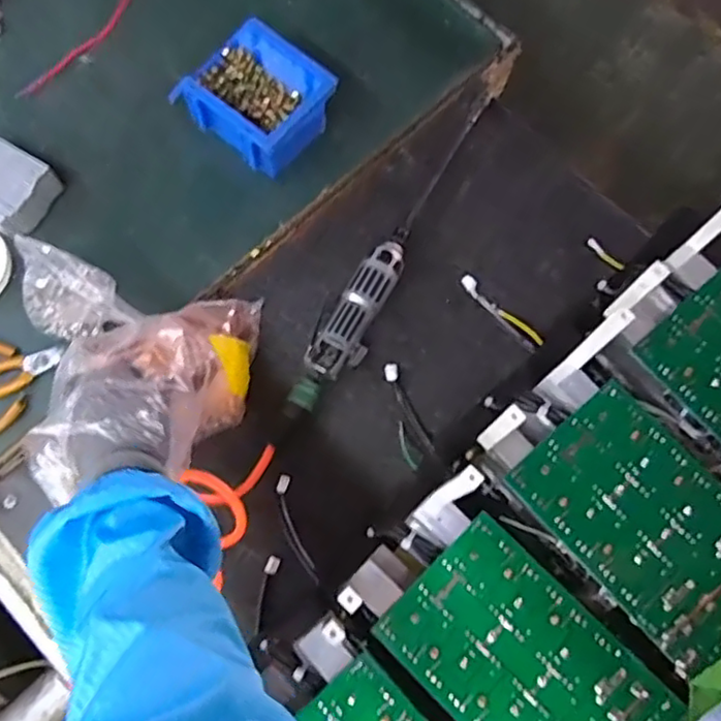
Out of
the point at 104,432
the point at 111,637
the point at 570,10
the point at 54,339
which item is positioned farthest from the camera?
the point at 570,10

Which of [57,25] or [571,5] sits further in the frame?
[571,5]

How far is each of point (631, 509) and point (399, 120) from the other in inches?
19.16

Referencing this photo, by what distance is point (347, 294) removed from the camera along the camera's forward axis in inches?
25.46

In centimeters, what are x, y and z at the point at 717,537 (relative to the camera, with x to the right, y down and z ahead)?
(26.9, 13.5, 49.4)

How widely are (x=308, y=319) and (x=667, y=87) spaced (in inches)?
58.69

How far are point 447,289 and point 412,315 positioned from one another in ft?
0.161

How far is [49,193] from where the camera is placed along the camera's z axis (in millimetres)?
695

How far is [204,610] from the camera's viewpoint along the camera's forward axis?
35.6cm

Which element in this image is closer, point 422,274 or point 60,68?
point 422,274

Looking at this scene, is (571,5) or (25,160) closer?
(25,160)

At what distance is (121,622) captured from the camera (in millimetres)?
318

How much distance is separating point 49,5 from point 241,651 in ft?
2.542

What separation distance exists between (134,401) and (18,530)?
0.873ft

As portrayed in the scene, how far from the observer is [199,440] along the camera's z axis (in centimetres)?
60.9

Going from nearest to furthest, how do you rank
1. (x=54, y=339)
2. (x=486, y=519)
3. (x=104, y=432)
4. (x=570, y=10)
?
(x=104, y=432) → (x=486, y=519) → (x=54, y=339) → (x=570, y=10)

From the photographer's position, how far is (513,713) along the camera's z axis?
1.474ft

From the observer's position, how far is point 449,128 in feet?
2.432

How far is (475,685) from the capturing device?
17.86 inches

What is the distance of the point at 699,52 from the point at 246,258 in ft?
5.281

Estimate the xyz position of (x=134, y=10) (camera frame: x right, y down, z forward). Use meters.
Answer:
(-0.266, -0.408, 0.783)

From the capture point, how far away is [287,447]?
0.632 m

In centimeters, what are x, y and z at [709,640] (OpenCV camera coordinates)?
(25.4, 20.5, 46.9)
